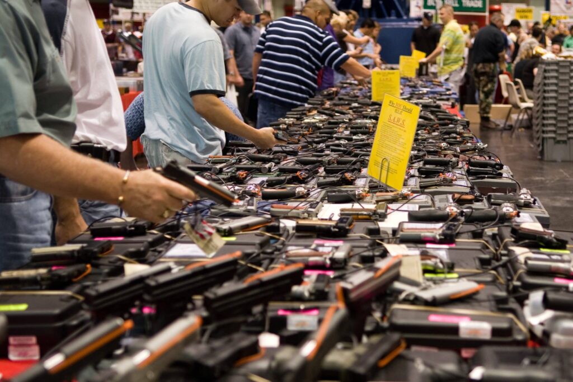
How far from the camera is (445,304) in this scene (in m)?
1.45

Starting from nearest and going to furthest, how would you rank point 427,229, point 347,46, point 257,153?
1. point 427,229
2. point 257,153
3. point 347,46

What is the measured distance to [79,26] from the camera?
260cm

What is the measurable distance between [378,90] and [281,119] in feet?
3.79

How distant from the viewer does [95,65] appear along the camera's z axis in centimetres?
268

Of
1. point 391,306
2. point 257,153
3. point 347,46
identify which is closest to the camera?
point 391,306

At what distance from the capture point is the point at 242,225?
2.06 meters

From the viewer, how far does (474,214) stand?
2180 millimetres

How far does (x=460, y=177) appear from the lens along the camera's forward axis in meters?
2.89

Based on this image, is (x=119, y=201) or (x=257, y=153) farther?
(x=257, y=153)

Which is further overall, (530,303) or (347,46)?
(347,46)

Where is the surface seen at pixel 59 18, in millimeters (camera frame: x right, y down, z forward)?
(-867, -657, 2502)

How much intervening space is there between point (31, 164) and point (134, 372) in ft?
2.81

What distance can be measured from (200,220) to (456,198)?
3.53ft

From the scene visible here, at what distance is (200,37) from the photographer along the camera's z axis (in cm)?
313

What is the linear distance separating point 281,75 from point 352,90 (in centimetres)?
182

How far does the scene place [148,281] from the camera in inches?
54.1

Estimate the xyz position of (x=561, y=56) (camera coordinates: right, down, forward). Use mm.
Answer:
(3659, -1794, 8734)

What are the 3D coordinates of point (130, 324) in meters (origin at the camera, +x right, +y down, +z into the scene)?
(-0.29, 0.25, 1.21)

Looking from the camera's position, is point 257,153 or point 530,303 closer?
point 530,303

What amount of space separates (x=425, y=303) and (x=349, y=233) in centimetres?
62

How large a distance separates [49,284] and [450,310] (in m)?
0.94

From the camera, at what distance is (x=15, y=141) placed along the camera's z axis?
65.9 inches
